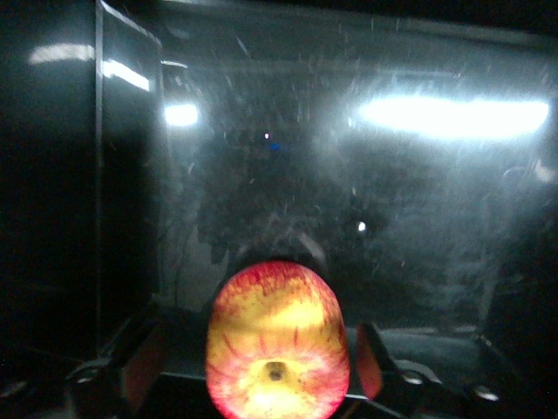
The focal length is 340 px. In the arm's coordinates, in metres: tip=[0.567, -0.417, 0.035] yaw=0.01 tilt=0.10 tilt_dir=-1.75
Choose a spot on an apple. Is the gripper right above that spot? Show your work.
Apple: pixel (277, 353)
Where the gripper would land: (260, 341)
Gap right in the picture ≈ 0.009 m
Gap up in the picture ≈ 0.012 m (measured in the arm's xy plane; from this camera angle, the point appears below the landing spot)
Picture right, in the arm's axes = (cos(yaw), sin(yaw)) = (cos(0.01), sin(0.01)) = (1.000, 0.010)
Picture up, in the arm's axes = (-sin(yaw), cos(yaw)) = (-0.010, 1.000)
Move = gap right × picture right + gap up × picture up = 0.009 × (1.000, 0.010) + 0.012 × (-0.010, 1.000) = (0.009, 0.012) m
Goal = tip + move = (0.567, -0.417) + (0.009, 0.012) = (0.576, -0.405) m
Distance to move = √(0.009² + 0.012²) = 0.015 m
Lined up (within 0.02 m)? 0.015 < 0.02, so yes
